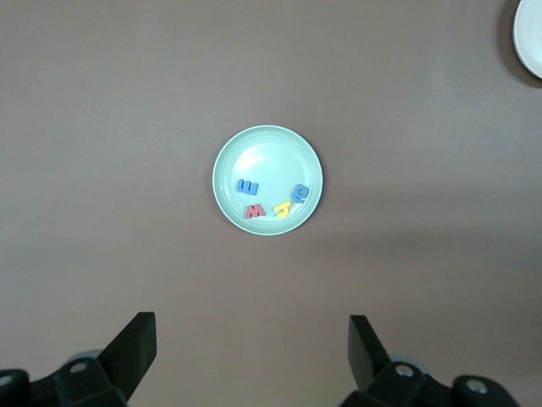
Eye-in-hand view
The image puts the point at column 172, row 203 at a depth of 631 mm.
From the lens, the point at column 253, row 268 is about 644 mm away.
The point at column 126, row 213 sits 637 mm from the camera.
The estimated depth of the point at column 442, row 118 from the camera is 591 mm.
The distance between the lens and the point at column 333, row 55 is 583 mm.
